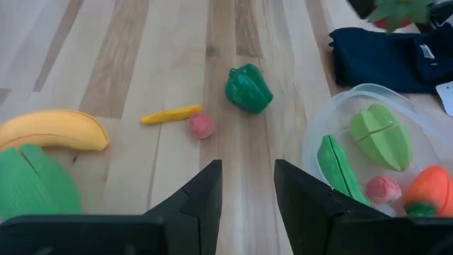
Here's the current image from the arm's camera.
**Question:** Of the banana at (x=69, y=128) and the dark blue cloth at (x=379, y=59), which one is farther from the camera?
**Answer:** The dark blue cloth sits farther back.

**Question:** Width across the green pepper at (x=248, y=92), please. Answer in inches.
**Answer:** Around 2 in across.

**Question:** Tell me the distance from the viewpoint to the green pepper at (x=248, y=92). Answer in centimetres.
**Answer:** 25 cm.

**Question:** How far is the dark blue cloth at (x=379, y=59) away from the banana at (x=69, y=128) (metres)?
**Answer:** Roughly 0.42 m in a straight line.

